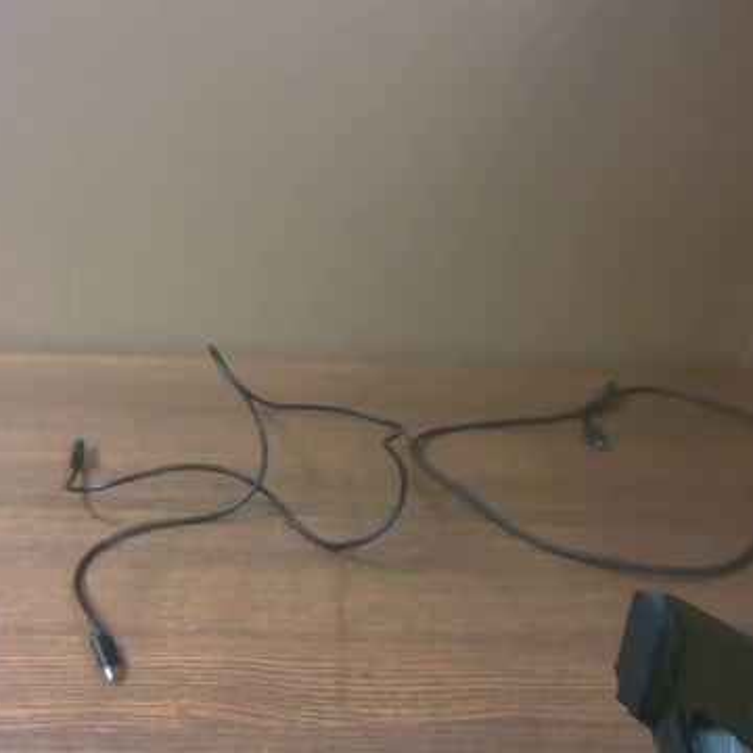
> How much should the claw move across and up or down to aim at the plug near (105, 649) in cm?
The move is 9.7 cm to the left and 17.7 cm down.
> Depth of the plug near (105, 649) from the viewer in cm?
31.6 cm, roughly.
